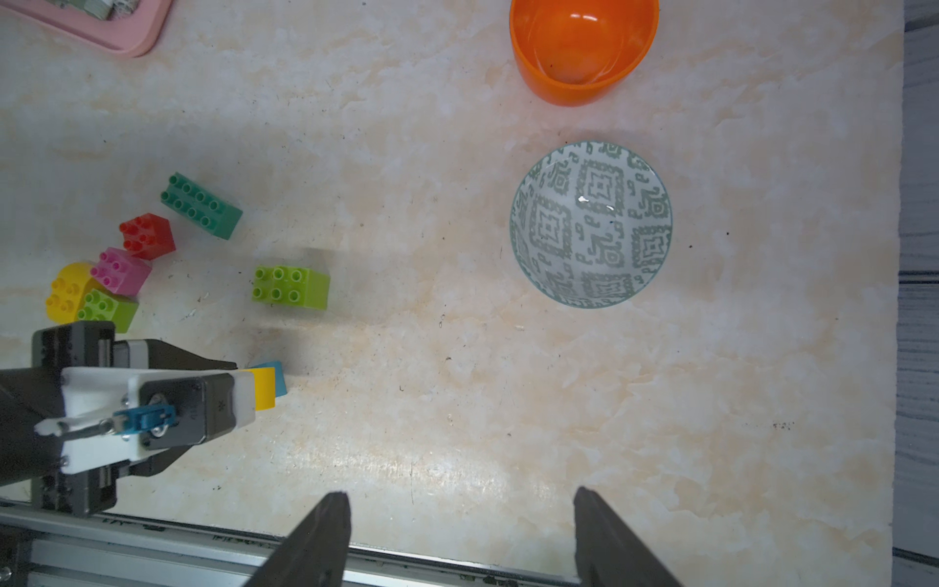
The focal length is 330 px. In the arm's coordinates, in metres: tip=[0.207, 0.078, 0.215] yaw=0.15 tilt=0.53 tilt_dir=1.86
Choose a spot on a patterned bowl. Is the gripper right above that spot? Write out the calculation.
Patterned bowl: at (592, 206)
Spot straight below the gripper: (484, 387)
Offset right in the picture ~ 0.089 m
Offset up in the picture ~ 0.143 m
Picture right, in the arm's axes = (cos(yaw), sin(yaw)) = (cos(0.15), sin(0.15)) = (0.989, 0.149)
Picture up, in the arm's axes = (-sin(yaw), cos(yaw)) = (-0.149, 0.989)
Move = offset right * picture right + offset up * picture up = 0.089 * (0.989, 0.149) + 0.143 * (-0.149, 0.989) = (0.067, 0.155) m
Target = tip + move = (0.207, 0.078) + (0.067, 0.155) = (0.274, 0.233) m
Length of the move = sqrt(0.067**2 + 0.155**2) = 0.169 m
Lined up (within 0.02 m)? 0.169 >= 0.02, so no
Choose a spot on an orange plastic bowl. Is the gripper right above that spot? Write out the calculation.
Orange plastic bowl: at (582, 43)
Spot straight below the gripper: (484, 387)
Offset right in the picture ~ 0.084 m
Offset up in the picture ~ 0.276 m
Picture right, in the arm's axes = (cos(yaw), sin(yaw)) = (cos(0.15), sin(0.15)) = (0.989, 0.149)
Picture up, in the arm's axes = (-sin(yaw), cos(yaw)) = (-0.149, 0.989)
Move = offset right * picture right + offset up * picture up = 0.084 * (0.989, 0.149) + 0.276 * (-0.149, 0.989) = (0.042, 0.285) m
Target = tip + move = (0.207, 0.078) + (0.042, 0.285) = (0.249, 0.363) m
Length of the move = sqrt(0.042**2 + 0.285**2) = 0.288 m
Lined up (within 0.02 m)? 0.288 >= 0.02, so no
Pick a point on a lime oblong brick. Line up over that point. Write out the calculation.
Lime oblong brick: at (288, 286)
Spot straight below the gripper: (484, 387)
Offset right in the picture ~ -0.169 m
Offset up in the picture ~ 0.082 m
Picture right, in the arm's axes = (cos(yaw), sin(yaw)) = (cos(0.15), sin(0.15)) = (0.989, 0.149)
Picture up, in the arm's axes = (-sin(yaw), cos(yaw)) = (-0.149, 0.989)
Move = offset right * picture right + offset up * picture up = -0.169 * (0.989, 0.149) + 0.082 * (-0.149, 0.989) = (-0.179, 0.056) m
Target = tip + move = (0.207, 0.078) + (-0.179, 0.056) = (0.028, 0.134) m
Length of the move = sqrt((-0.179)**2 + 0.056**2) = 0.188 m
Already lined up (within 0.02 m)? 0.188 >= 0.02, so no
